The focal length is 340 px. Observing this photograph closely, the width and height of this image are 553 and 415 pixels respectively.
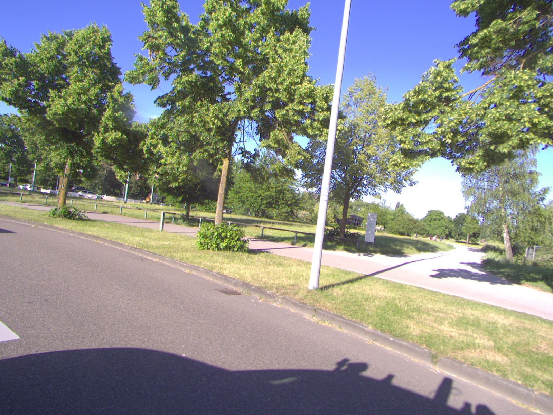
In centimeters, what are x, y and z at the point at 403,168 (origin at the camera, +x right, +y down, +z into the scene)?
(232, -68, 623)

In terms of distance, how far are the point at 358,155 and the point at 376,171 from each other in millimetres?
1240

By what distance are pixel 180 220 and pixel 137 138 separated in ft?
20.9

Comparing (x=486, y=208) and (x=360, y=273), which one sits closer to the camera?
(x=360, y=273)

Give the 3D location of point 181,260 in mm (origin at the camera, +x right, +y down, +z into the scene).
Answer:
(-2436, 1326, 8807)

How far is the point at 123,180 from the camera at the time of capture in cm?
1735

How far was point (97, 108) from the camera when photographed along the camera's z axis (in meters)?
16.9

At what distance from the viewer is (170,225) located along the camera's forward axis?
69.6 ft

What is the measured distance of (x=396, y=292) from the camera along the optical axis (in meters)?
8.50

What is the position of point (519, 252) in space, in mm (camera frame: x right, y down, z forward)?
(24534, 4398, 33899)

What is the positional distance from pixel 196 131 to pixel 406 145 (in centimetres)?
697

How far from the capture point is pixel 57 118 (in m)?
15.4

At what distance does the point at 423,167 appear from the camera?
6.31 meters

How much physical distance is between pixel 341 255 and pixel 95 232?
9971 millimetres

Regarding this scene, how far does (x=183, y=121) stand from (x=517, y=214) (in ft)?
97.3

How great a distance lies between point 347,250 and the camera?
55.3 ft

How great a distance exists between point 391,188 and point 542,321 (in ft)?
35.3

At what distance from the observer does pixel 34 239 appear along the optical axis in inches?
389

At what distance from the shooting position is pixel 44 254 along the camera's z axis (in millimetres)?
7786

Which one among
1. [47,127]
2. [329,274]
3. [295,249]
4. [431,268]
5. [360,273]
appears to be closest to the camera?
[329,274]

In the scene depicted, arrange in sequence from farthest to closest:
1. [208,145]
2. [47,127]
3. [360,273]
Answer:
[47,127] > [208,145] > [360,273]

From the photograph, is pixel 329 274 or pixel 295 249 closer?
pixel 329 274
